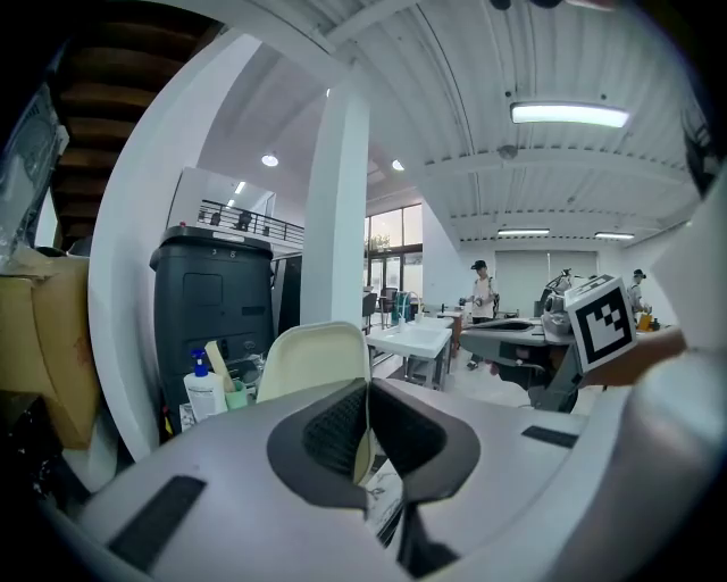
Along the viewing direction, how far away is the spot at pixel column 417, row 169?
194.7 cm
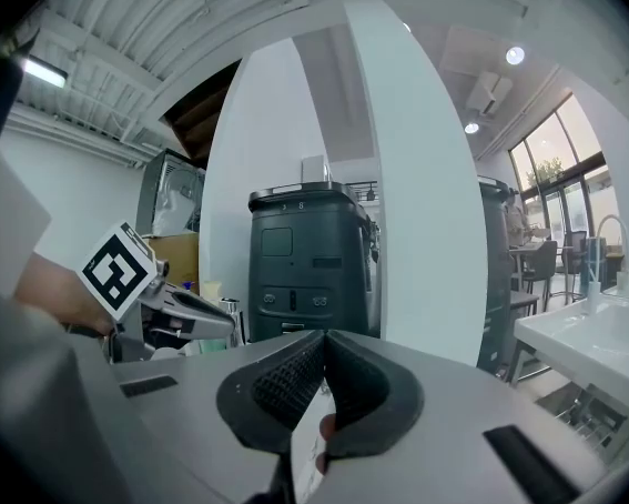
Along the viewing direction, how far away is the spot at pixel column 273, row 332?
71.1 cm
